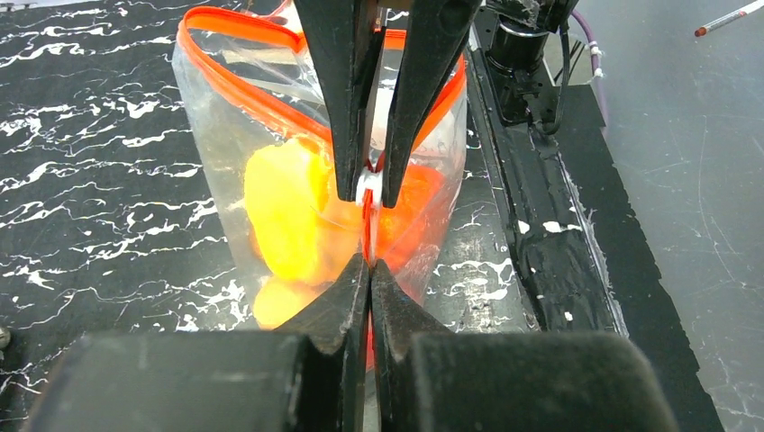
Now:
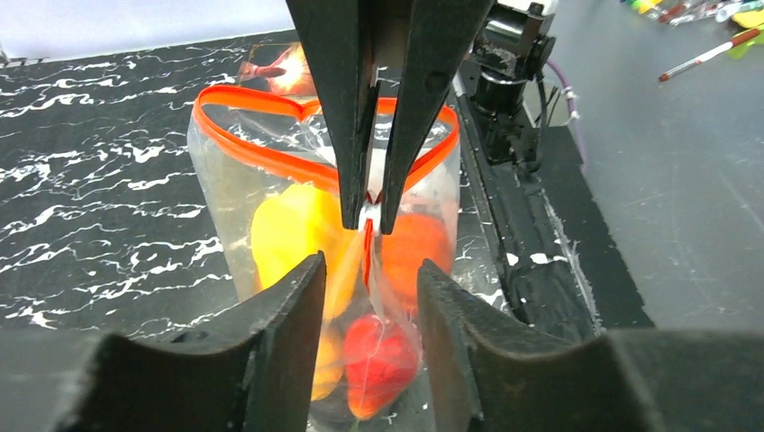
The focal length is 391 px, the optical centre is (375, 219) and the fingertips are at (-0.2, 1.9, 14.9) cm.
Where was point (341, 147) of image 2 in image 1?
[335, 101]
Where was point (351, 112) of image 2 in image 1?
[346, 55]
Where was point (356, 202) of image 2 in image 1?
[353, 170]
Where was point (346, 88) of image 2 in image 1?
[339, 23]
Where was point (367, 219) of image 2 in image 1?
[366, 189]
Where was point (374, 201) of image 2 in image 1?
[374, 168]
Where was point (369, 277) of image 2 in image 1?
[370, 252]
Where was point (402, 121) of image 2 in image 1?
[409, 70]
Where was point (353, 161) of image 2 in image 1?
[349, 119]
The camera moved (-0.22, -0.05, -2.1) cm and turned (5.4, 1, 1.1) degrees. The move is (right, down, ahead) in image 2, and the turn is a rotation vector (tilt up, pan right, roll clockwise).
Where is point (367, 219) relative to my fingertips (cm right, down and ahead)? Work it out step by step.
Same point in image 1: (366, 189)
Lens distortion: small
Without the rotation = (366, 189) rotated by (-5.4, -1, -1.1) degrees = (359, 226)
Parallax in x = 359 - 367 = -8 px, too small to triangulate
Estimated depth ≈ 17.0 cm
Right of the camera = (x - centre x) * depth / focal length = (367 - 375) * 17.0 / 391 = -0.3 cm
Down from the camera = (y - centre y) * depth / focal length = (219 - 219) * 17.0 / 391 = 0.0 cm
From the fingertips = (right, down, depth) - fingertips = (-0.3, 0.0, 17.0) - (-0.2, 1.9, 14.9) = (-0.1, -1.9, 2.1) cm
Between the fingers? no
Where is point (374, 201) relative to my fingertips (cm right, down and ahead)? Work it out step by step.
Same point in image 1: (374, 168)
Lens distortion: small
Without the rotation = (374, 168) rotated by (-5.4, -1, -1.1) degrees = (367, 205)
Parallax in x = 367 - 374 = -7 px, too small to triangulate
Estimated depth ≈ 17.9 cm
Right of the camera = (x - centre x) * depth / focal length = (374 - 375) * 17.9 / 391 = 0.0 cm
Down from the camera = (y - centre y) * depth / focal length = (201 - 219) * 17.9 / 391 = -0.8 cm
From the fingertips = (right, down, depth) - fingertips = (0.0, -0.8, 17.9) - (-0.2, 1.9, 14.9) = (0.2, -2.7, 3.0) cm
Between the fingers? no
